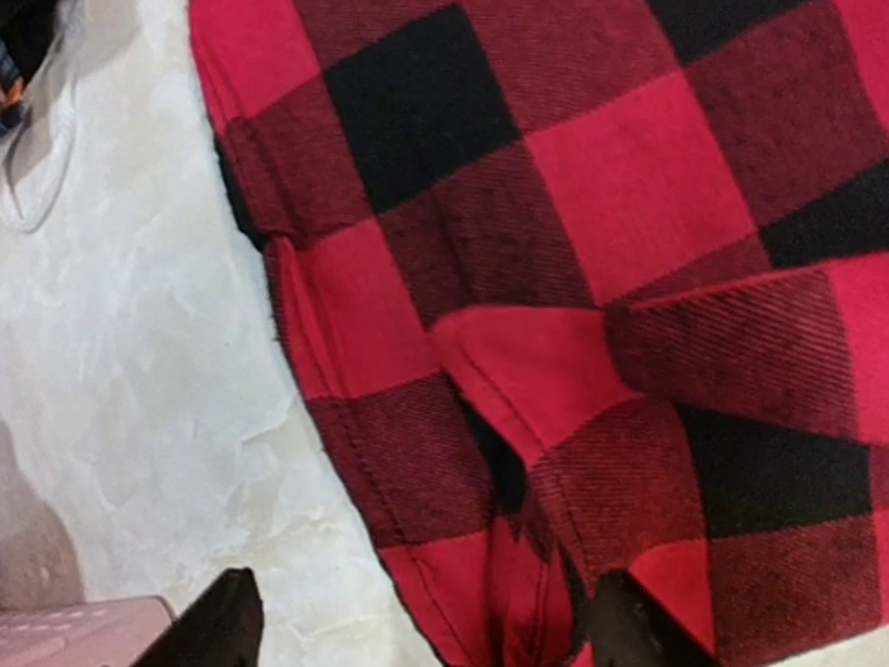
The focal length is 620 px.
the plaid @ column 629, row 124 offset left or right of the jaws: 4.4 centimeters to the right
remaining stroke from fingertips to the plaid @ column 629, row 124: 6.8 centimeters
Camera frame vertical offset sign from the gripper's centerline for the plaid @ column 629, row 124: up
